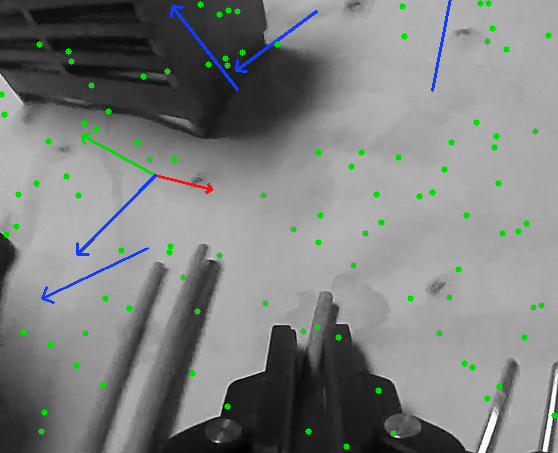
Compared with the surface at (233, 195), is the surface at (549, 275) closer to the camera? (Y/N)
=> Y.
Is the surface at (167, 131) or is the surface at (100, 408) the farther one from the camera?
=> surface at (167, 131)
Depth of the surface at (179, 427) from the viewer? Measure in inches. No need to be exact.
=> 5
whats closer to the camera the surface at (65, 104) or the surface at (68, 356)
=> surface at (68, 356)
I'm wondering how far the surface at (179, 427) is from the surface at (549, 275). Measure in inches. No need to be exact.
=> 5
